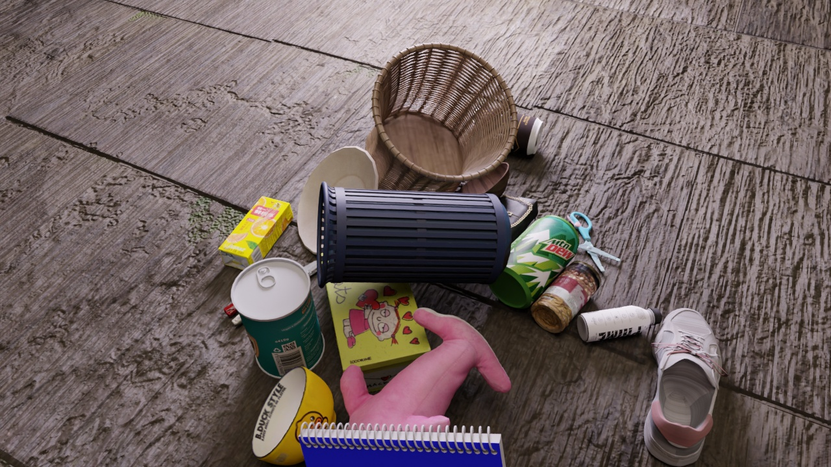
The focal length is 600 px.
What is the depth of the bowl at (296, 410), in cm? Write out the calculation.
Edge pixels: (323, 380), (259, 459)
Physical span ~ 12.5 cm
Span in pixels = sqrt((323 - 259)**2 + (459 - 380)**2) = 102 px
Depth = focal length * physical span / span in pixels = 600 * 12.5 / 102 = 73.5 cm
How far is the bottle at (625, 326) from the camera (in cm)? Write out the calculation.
Edge pixels: (577, 329), (661, 315)
Physical span ~ 12.2 cm
Span in pixels = sqrt((661 - 577)**2 + (329 - 315)**2) = 85 px
Depth = focal length * physical span / span in pixels = 600 * 12.2 / 85 = 86.1 cm
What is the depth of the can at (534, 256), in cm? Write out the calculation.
Edge pixels: (569, 221), (498, 299)
Physical span ~ 16.0 cm
Span in pixels = sqrt((569 - 498)**2 + (299 - 221)**2) = 105 px
Depth = focal length * physical span / span in pixels = 600 * 16.0 / 105 = 91.4 cm
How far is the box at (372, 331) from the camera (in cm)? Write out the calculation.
Edge pixels: (375, 283), (375, 393)
Physical span ~ 15.8 cm
Span in pixels = 393 - 283 = 110 px
Depth = focal length * physical span / span in pixels = 600 * 15.8 / 110 = 86.2 cm
